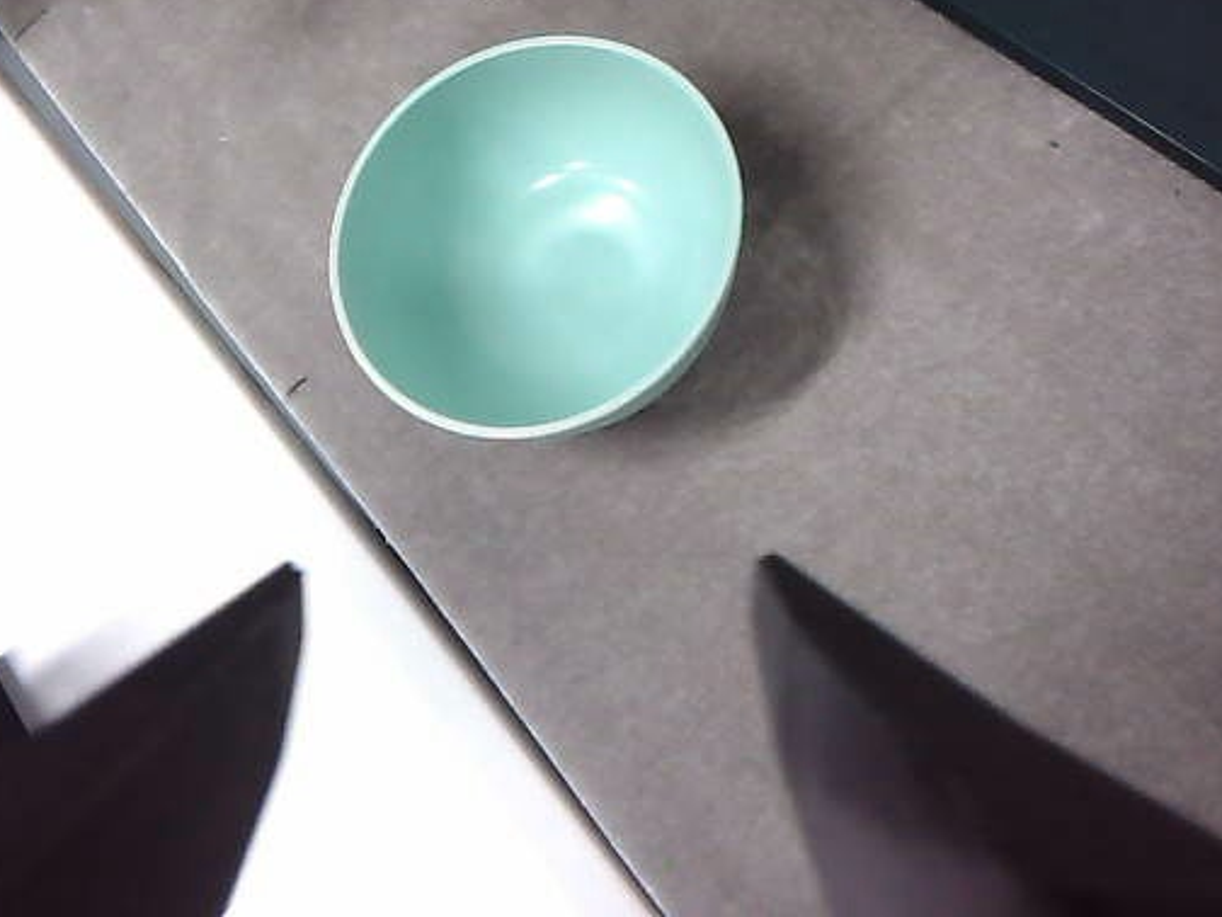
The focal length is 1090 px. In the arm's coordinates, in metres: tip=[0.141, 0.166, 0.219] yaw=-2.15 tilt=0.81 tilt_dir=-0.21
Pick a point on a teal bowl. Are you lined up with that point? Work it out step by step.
Teal bowl: pixel (541, 212)
Going straight down, the gripper lands at: (782, 695)
Offset right in the picture ~ -0.064 m
Offset up in the picture ~ 0.148 m
Picture right, in the arm's axes = (cos(yaw), sin(yaw)) = (cos(-2.15), sin(-2.15)) = (-0.547, -0.837)
Picture up, in the arm's axes = (-sin(yaw), cos(yaw)) = (0.837, -0.547)
Move = offset right * picture right + offset up * picture up = -0.064 * (-0.547, -0.837) + 0.148 * (0.837, -0.547) = (0.159, -0.027) m
Goal = tip + move = (0.141, 0.166) + (0.159, -0.027) = (0.300, 0.139) m
Length of the move = sqrt(0.159**2 + (-0.027)**2) = 0.161 m
Lined up (within 0.02 m)? 0.161 >= 0.02, so no
